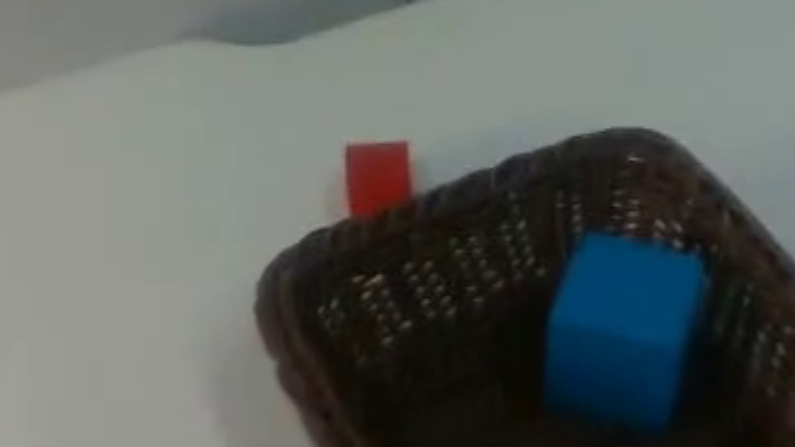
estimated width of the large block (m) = 0.054
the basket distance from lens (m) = 0.537
